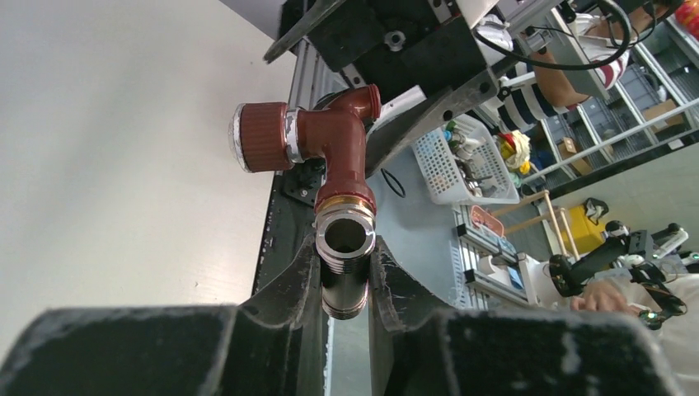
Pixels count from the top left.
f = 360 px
Which sits in front relative to the camera, point (x=96, y=351) or point (x=598, y=159)? Reply in plain English. Of point (x=96, y=351) and point (x=598, y=159), the camera is closer to point (x=96, y=351).
If I drew a straight line from point (x=229, y=158) to point (x=573, y=169), how long would it be? Reply in plain English. Point (x=229, y=158) and point (x=573, y=169) are 4398 millimetres apart.
What's the distance to point (x=221, y=371) from the camera position? Reply in plain English. The distance from the camera to point (x=221, y=371) comes out to 32 millimetres.
Calculate the distance from point (x=96, y=351) to point (x=291, y=133). Reply in plain English. Between point (x=96, y=351) and point (x=291, y=133), the distance is 158 millimetres.
what is the distance from camera to point (x=229, y=158) minus the distance to point (x=291, y=133)
Reply in plain English. With point (x=291, y=133) set to zero depth, point (x=229, y=158) sits at 334 millimetres.
Give an estimate of the distance between point (x=536, y=164) and point (x=221, y=371). Reply in plain English. The distance from point (x=536, y=164) to point (x=221, y=371) is 4694 millimetres.
So how far away from us is point (x=573, y=169) in this picture? Reply in plain English. The distance from the camera to point (x=573, y=169) comes out to 3983 millimetres.
